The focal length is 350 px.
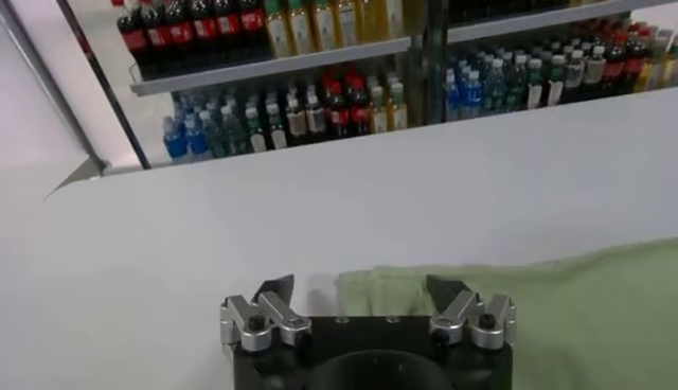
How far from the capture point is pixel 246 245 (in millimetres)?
283

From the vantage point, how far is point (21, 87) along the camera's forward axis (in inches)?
64.90

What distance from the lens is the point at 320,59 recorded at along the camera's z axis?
43.12 inches

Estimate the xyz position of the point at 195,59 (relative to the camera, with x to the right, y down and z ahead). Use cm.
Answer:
(-45.2, -44.2, 109.3)

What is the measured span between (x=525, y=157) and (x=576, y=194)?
2.55 inches

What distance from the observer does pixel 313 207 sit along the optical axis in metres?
0.314

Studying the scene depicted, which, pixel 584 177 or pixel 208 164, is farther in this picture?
pixel 208 164

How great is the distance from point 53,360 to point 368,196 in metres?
0.251

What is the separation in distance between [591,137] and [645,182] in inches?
3.24

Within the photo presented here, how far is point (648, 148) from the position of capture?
31.9cm

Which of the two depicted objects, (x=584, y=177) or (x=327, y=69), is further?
(x=327, y=69)

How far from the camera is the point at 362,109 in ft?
3.953

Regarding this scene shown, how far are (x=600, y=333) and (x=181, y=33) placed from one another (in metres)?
1.192

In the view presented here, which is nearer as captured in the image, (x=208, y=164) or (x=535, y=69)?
(x=208, y=164)

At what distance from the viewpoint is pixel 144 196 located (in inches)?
14.45

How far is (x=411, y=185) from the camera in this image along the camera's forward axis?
322mm

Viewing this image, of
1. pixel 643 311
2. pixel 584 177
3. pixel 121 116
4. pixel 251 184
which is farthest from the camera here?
pixel 121 116

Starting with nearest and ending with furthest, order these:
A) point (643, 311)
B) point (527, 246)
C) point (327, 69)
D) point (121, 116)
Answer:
point (643, 311) → point (527, 246) → point (121, 116) → point (327, 69)

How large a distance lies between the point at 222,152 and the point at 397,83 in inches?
25.99

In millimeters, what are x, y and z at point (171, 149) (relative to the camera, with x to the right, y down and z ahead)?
(-587, -177, 1215)

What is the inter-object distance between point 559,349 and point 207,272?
0.233m

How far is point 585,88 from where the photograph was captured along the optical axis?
1233 mm

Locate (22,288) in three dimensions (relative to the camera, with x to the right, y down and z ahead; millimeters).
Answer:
(-250, 70, 274)
